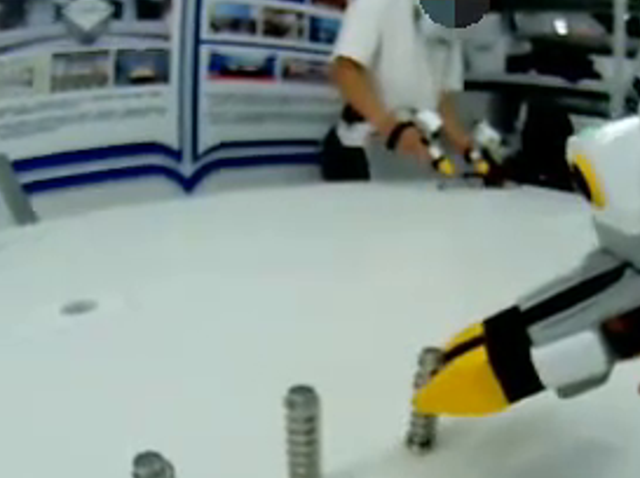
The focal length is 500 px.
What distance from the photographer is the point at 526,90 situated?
2.428m

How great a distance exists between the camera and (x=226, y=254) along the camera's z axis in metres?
0.634

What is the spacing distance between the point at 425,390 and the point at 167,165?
87.27 inches

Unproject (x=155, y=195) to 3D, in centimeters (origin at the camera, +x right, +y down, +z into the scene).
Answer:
(-76.8, -22.4, 226.0)

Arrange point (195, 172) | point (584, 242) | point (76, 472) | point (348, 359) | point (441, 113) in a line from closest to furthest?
1. point (76, 472)
2. point (348, 359)
3. point (584, 242)
4. point (441, 113)
5. point (195, 172)

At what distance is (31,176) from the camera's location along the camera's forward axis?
1.858 m

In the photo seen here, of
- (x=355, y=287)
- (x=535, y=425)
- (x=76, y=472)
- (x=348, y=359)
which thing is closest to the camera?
(x=76, y=472)

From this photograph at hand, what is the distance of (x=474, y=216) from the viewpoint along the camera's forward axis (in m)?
0.963

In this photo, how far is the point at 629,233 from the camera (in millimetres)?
176

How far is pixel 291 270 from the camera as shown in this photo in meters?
0.562

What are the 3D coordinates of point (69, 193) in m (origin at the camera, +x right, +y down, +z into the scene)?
(-1.090, -0.240, 1.985)

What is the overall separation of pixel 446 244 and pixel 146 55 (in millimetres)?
1868

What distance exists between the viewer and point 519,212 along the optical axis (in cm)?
108.0

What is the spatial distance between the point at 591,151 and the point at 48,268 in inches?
24.28

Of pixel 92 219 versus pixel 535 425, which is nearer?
pixel 535 425

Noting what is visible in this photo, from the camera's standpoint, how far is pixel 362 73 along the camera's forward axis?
1.406m

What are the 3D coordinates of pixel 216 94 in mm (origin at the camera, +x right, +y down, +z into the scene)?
(-498, -714, 2328)

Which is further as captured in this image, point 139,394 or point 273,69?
point 273,69

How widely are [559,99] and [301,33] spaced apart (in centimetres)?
141.5

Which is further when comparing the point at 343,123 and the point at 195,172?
the point at 195,172

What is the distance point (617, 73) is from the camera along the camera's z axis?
183.6cm

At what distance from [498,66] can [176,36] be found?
161.4cm

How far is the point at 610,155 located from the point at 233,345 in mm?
293
